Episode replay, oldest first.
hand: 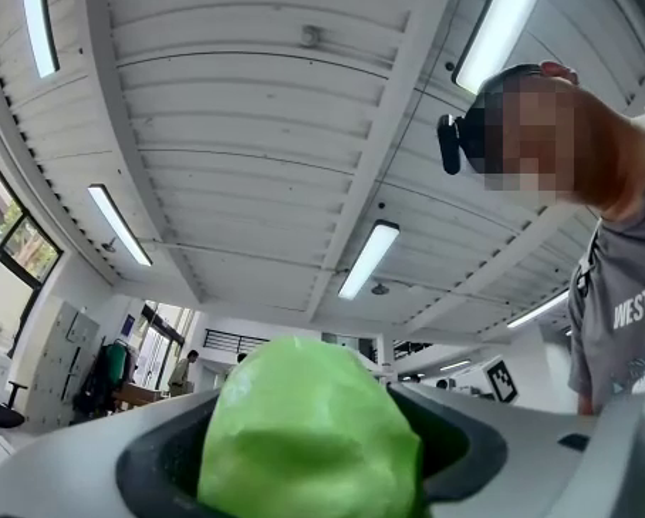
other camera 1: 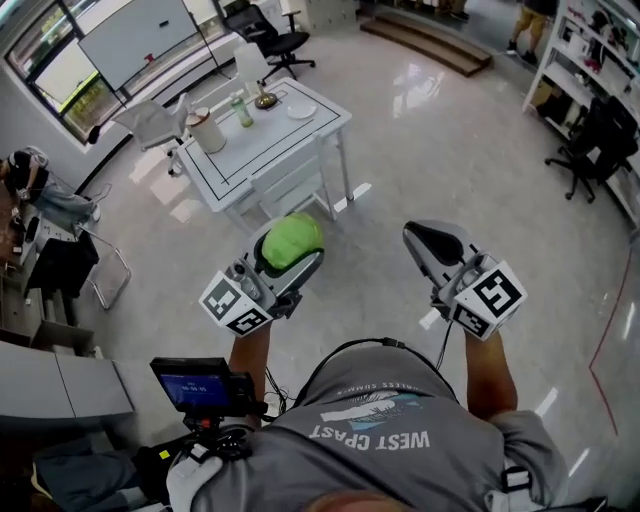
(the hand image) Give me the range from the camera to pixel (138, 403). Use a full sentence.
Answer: The camera sees pixel (138, 403) at a depth of 2.43m.
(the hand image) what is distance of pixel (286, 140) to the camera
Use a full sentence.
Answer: The depth of pixel (286, 140) is 1.49m.
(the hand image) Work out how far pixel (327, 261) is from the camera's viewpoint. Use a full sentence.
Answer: The distance from the camera to pixel (327, 261) is 2.38m.
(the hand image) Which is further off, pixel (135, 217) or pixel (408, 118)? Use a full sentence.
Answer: Of pixel (135, 217) and pixel (408, 118), the one sitting further away is pixel (135, 217).
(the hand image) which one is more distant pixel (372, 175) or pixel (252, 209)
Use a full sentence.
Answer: As for pixel (372, 175) and pixel (252, 209), the farther away is pixel (252, 209).
